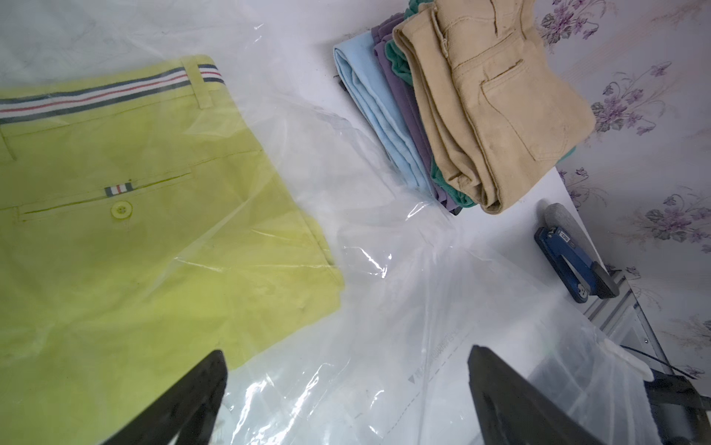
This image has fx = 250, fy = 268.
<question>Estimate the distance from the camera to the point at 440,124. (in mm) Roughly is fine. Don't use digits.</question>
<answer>three hundred four millimetres</answer>
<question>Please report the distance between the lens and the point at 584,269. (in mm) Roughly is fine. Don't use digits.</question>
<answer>four hundred fifty millimetres</answer>
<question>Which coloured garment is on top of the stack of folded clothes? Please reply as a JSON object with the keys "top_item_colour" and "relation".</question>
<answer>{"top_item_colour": "tan", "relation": "on top of the stack of folded clothes"}</answer>
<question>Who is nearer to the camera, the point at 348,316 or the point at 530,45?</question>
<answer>the point at 348,316</answer>
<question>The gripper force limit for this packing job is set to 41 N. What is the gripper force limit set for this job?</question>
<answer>The gripper force limit is 41 N.</answer>
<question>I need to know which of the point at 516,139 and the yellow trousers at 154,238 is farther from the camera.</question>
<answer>the point at 516,139</answer>
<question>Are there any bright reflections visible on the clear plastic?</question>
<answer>Yes, bright glare and highlights appear on the creases of the clear plastic.</answer>
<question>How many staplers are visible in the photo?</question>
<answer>One stapler is visible.</answer>
